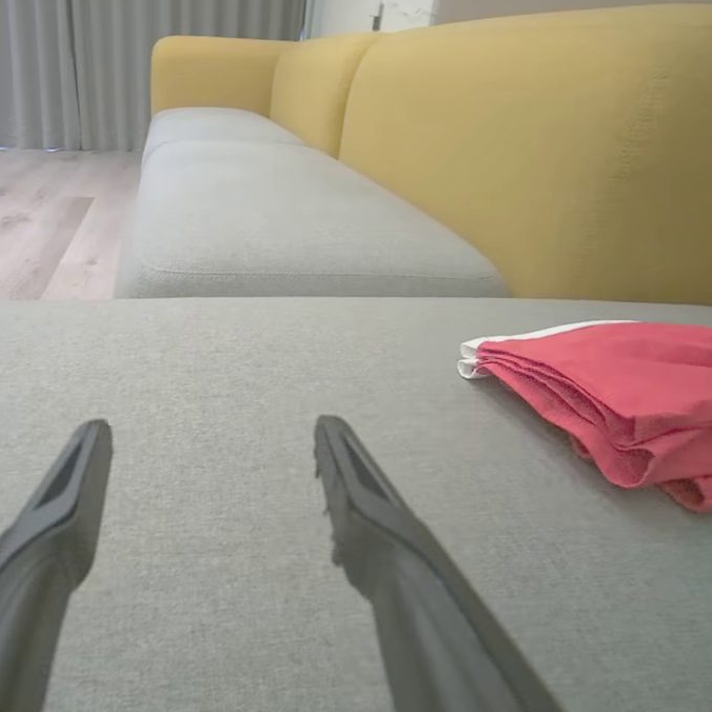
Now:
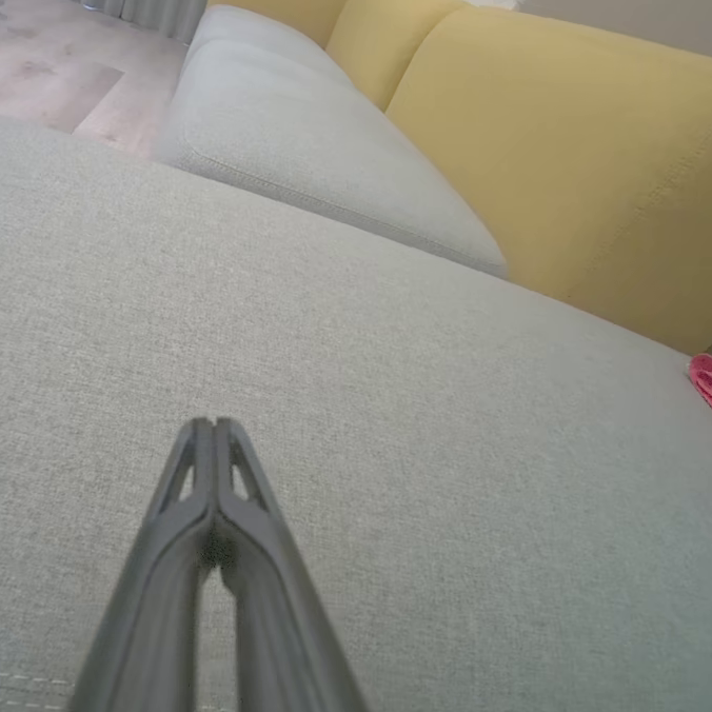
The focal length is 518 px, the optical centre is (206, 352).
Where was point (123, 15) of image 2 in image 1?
[83, 146]
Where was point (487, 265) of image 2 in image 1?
[479, 280]
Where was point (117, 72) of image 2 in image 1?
[87, 199]
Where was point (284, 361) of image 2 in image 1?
[240, 504]
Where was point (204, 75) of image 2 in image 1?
[152, 186]
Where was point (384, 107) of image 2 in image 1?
[337, 154]
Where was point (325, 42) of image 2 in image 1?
[267, 110]
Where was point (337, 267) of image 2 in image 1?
[293, 360]
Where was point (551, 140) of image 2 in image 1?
[500, 138]
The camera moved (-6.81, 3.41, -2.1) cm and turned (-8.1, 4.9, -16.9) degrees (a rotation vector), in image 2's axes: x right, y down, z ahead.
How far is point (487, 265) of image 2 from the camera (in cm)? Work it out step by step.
Same point in image 1: (479, 280)
Lens distortion: small
Corrected for the turn = (479, 280) rotated by (8.1, -4.9, 16.9) degrees = (449, 284)
Shift in x = 449 − 487 = -38 px
Pixels from centre = 449 − 206 = 243 px
Depth = (focal length × move right − pixels from centre × move ahead) / shift = (518 × (-6.81) − 243 × (-2.1)) / (-38) = (-3527.58 − (-510.3)) / (-38) = -3017.28 / (-38) = 79.4 cm
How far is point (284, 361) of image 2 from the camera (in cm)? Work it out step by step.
Same point in image 1: (240, 504)
Lens distortion: small
Corrected for the turn = (240, 504) rotated by (8.1, -4.9, 16.9) degrees = (162, 425)
Shift in x = 162 − 284 = -122 px
Pixels from centre = 162 − 206 = -44 px
Depth = (focal length × move right − pixels from centre × move ahead) / shift = (518 × (-6.81) − (-44) × (-2.1)) / (-122) = (-3527.58 − 92.4) / (-122) = -3619.98 / (-122) = 29.7 cm
